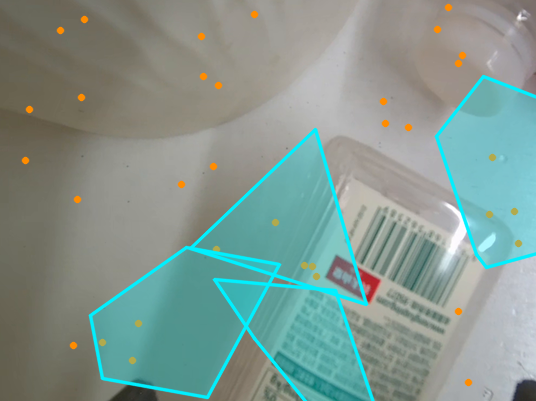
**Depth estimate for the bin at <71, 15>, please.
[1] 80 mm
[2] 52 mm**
[1] 80 mm

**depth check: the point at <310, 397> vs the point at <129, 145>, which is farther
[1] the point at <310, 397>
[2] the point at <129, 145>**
[2] the point at <129, 145>

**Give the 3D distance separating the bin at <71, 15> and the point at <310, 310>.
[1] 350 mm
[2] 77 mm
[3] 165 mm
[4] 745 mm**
[2] 77 mm

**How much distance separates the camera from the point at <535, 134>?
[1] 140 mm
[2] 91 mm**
[1] 140 mm

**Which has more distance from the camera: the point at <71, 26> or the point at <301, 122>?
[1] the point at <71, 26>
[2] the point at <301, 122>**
[2] the point at <301, 122>

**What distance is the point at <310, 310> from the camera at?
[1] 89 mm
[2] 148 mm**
[1] 89 mm

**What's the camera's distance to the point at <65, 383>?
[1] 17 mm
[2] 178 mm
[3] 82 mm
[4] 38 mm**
[2] 178 mm

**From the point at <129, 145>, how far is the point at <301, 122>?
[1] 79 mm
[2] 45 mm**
[1] 79 mm

